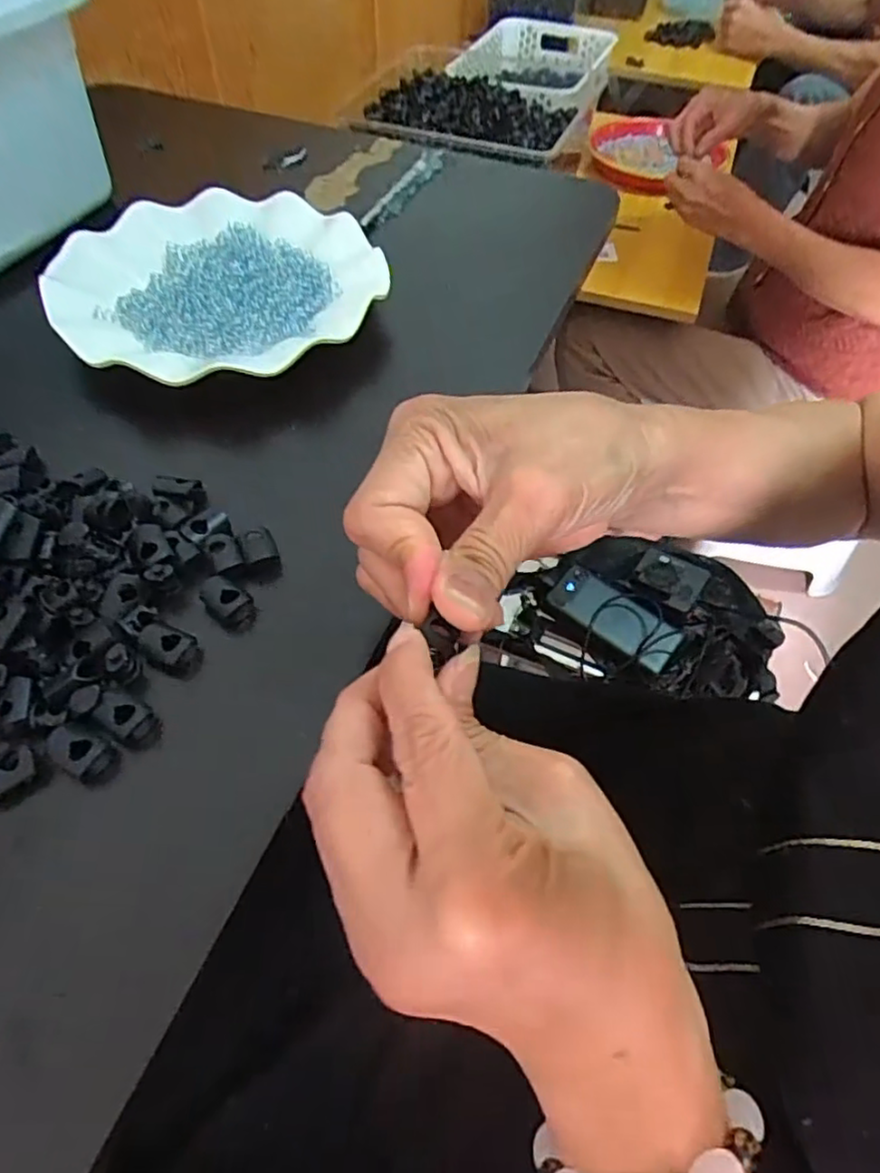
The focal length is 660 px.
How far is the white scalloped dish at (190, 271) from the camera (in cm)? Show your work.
Opposite edges: (42, 307), (386, 264)
Actual span: about 20.4 cm
Span in pixels = sqrt((386 - 42)^2 + (307 - 264)^2) = 347 px
Distance from the camera = focal length * actual span / span in pixels = 660 * 20.4 / 347 = 38.8 cm
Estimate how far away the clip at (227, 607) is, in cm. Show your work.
Opposite edges: (204, 581), (252, 626)
Actual span: about 2.7 cm
Span in pixels = sqrt((252 - 204)^2 + (626 - 581)^2) = 66 px
Distance from the camera = focal length * actual span / span in pixels = 660 * 2.7 / 66 = 27.0 cm
